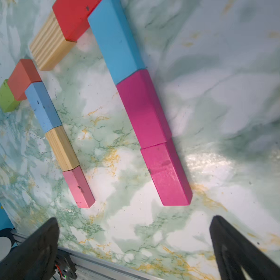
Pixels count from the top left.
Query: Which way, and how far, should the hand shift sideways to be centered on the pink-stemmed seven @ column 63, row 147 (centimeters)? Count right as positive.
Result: -9.5
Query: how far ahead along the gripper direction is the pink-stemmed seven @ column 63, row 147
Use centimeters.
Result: 12.5
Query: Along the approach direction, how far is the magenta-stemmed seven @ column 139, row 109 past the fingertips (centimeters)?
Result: 6.9
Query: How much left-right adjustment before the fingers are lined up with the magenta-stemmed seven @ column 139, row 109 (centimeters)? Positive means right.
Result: 0.7
